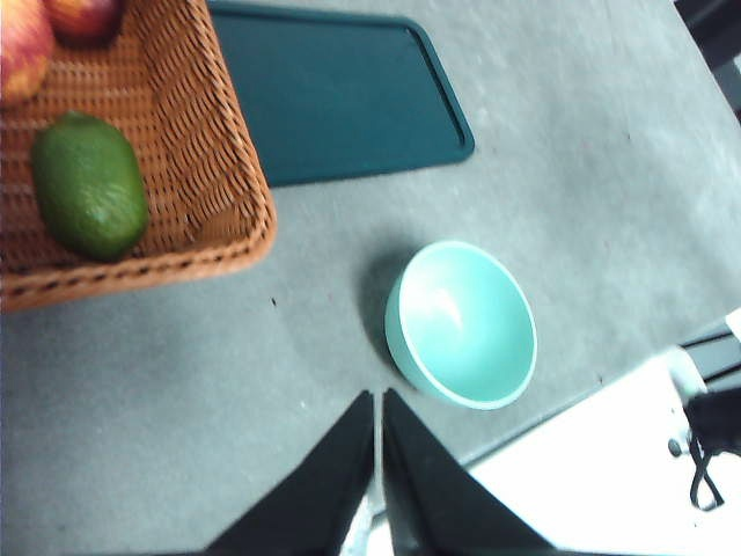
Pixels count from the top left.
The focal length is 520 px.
quick check: gripper to the left of the wicker basket at 221,174?
Options: Yes | No
No
The avocado doesn't move. Which way, right or left, does the wicker basket at 221,174 need to travel in the image to reach it?
Options: left | right
left
Moving 31 centimeters along the pointing direction, do the gripper's fingertips overshoot the avocado?
Options: No | Yes
Yes
